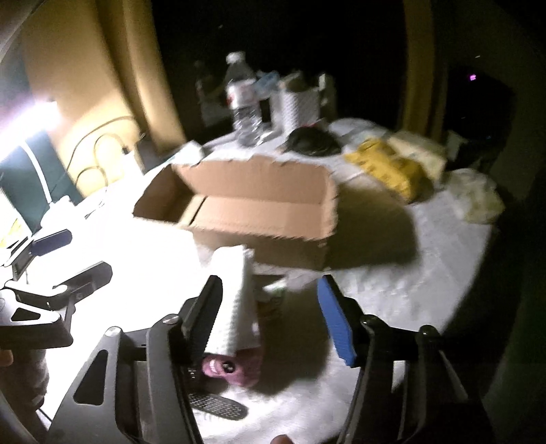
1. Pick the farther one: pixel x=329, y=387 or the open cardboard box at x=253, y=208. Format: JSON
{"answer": "open cardboard box at x=253, y=208"}
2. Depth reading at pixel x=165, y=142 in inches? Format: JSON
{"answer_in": 17.0}
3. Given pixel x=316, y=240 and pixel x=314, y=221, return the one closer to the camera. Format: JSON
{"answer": "pixel x=316, y=240"}
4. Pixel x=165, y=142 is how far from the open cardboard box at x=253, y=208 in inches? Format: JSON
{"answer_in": 11.9}
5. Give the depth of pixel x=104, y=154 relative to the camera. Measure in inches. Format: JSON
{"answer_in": 13.8}
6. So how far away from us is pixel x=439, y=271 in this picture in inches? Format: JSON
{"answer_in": 8.4}
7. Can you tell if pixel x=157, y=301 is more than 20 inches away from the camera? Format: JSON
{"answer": false}
